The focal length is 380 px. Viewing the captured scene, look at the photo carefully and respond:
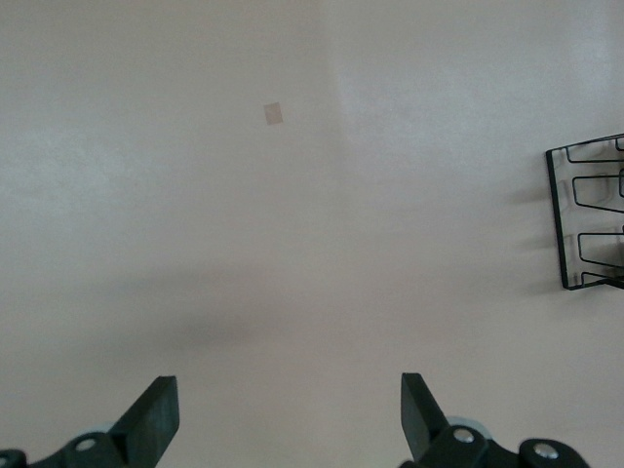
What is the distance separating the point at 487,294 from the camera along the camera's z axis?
60.3cm

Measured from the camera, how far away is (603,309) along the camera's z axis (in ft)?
2.00

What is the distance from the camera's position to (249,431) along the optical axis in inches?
24.65

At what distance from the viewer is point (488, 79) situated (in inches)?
22.00

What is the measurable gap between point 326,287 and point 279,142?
233 mm

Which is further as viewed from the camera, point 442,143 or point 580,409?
point 580,409

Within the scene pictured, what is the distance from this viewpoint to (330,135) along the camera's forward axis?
56.5 cm

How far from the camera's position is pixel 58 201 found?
572 mm

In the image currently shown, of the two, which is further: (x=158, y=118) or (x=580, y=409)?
(x=580, y=409)

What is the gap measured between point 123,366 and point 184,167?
33.7 centimetres

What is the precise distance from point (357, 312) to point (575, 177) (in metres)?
0.40

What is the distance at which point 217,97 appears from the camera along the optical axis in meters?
0.56

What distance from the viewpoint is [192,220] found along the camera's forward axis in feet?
1.90

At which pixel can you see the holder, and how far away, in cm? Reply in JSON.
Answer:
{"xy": [563, 215], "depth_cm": 58.8}

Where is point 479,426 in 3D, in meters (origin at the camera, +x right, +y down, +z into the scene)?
(0.275, 0.315, 0.628)

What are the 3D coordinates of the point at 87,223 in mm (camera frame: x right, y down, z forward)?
(-350, -22, 577)

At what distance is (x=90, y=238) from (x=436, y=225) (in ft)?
1.76
